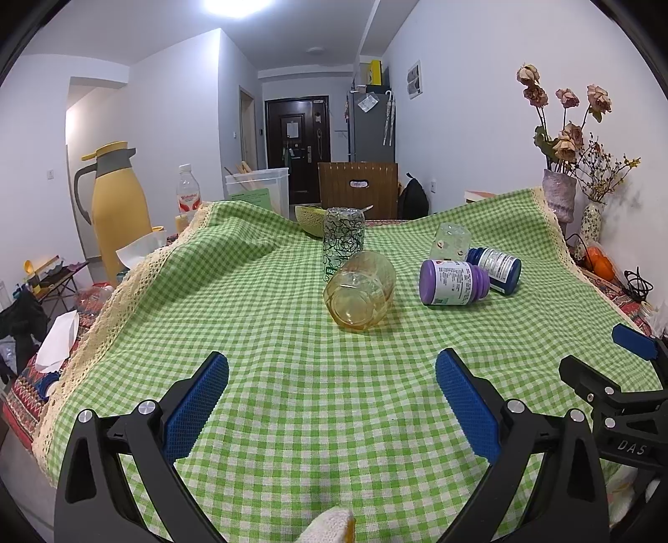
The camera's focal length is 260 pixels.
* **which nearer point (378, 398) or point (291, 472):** point (291, 472)
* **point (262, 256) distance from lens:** 539 mm
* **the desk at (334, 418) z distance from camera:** 202 mm
